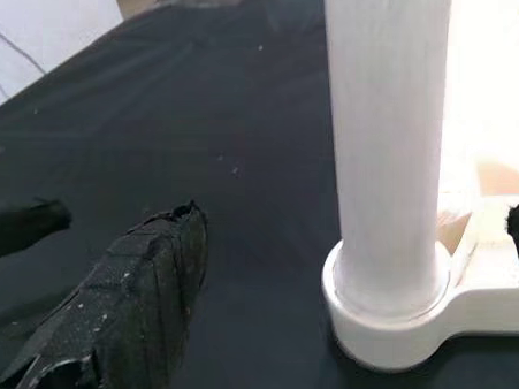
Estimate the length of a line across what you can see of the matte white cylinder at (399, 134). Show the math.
Real size ~ 3.6 cm
Edge pixels: (334, 134), (441, 134)
Size in pixels = 441 - 334 = 107 px
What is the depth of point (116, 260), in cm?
7.7
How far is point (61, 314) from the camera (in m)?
0.066
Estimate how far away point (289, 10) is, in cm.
59.6
